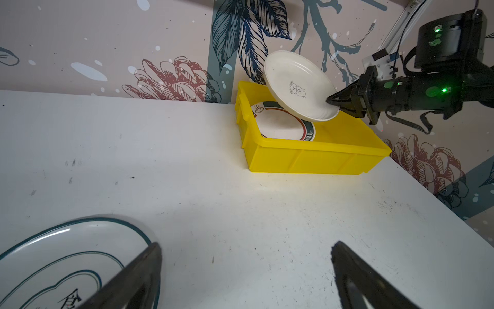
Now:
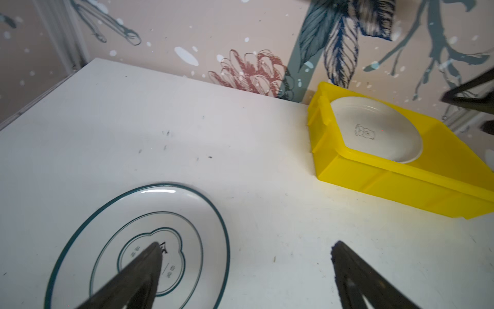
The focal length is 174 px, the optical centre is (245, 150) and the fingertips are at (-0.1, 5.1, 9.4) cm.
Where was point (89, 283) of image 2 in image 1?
out of view
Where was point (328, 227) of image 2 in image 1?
[263, 212]
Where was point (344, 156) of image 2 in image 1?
[264, 146]
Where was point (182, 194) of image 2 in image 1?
[96, 227]
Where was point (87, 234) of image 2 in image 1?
out of view
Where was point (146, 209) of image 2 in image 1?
[48, 259]
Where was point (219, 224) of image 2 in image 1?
[145, 246]
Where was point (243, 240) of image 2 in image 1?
[177, 253]
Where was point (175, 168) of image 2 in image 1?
[87, 200]
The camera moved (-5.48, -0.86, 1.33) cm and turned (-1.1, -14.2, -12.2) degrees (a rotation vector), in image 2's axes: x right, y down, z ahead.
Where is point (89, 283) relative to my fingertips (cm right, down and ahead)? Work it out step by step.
Same point in image 1: out of view, so can't triangulate
Depth ≈ 18.7 cm
Right of the camera ≈ -16.9 cm
Down from the camera ≈ 13.3 cm
From the fingertips = (right, down, depth) − fingertips = (-16.9, 13.3, 18.7) − (-0.1, 5.1, 9.4) = (-16.8, 8.2, 9.3) cm
Between the fingers? no
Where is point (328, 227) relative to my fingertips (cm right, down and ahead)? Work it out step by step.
Same point in image 1: (263, 212)
Lens distortion: small
Without the rotation = (263, 212) rotated by (1.1, 14.2, 12.2) degrees = (294, 218)
Parallax in x = 294 − 328 = -34 px
Pixels from centre = 294 − 245 = 49 px
Depth = (focal length × move right − pixels from centre × move ahead) / parallax = (174 × (-5.48) − 49 × 1.33) / (-34) = (-953.52 − 65.17) / (-34) = -1018.69 / (-34) = 30.0 cm
Right of the camera ≈ 14.3 cm
Down from the camera ≈ 12.3 cm
From the fingertips = (right, down, depth) − fingertips = (14.3, 12.3, 30.0) − (-0.1, 5.1, 9.4) = (14.4, 7.2, 20.6) cm
Between the fingers? no
